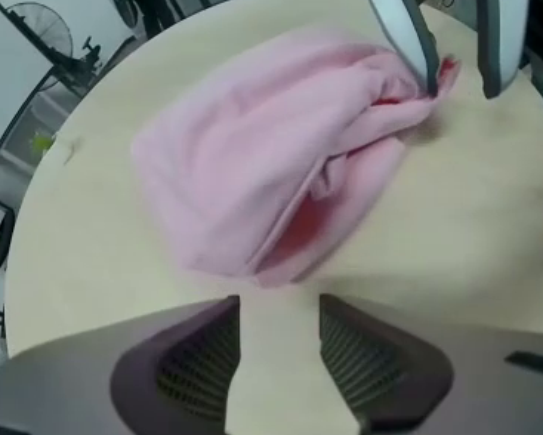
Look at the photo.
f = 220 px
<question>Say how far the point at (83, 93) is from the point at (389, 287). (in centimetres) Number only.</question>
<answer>391.4</answer>
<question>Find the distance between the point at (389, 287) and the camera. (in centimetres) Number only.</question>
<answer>14.7</answer>
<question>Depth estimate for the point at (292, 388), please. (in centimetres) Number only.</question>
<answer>14.6</answer>
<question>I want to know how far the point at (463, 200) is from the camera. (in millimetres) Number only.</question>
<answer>144</answer>
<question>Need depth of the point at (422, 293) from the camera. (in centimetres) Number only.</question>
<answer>13.9</answer>
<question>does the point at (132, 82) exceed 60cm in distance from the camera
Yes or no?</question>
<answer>no</answer>
